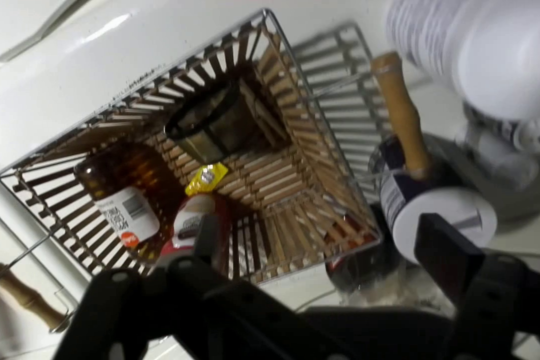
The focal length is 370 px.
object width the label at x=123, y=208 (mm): 49
